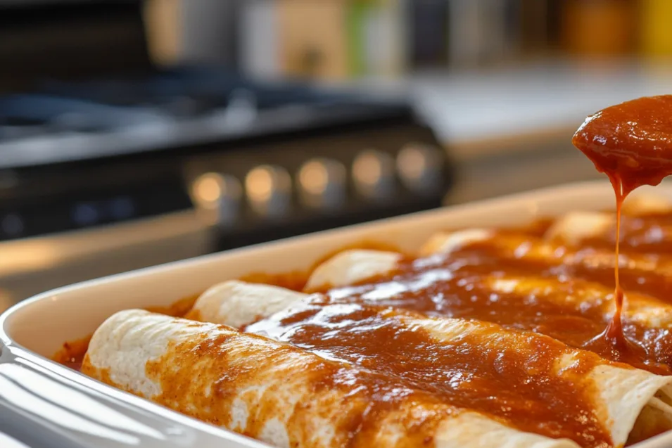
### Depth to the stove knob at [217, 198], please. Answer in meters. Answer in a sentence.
Along the camera's viewing axis, the stove knob at [217, 198] is 1.26 m out.

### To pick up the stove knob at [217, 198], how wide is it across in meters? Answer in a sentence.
The estimated width of the stove knob at [217, 198] is 0.05 m.

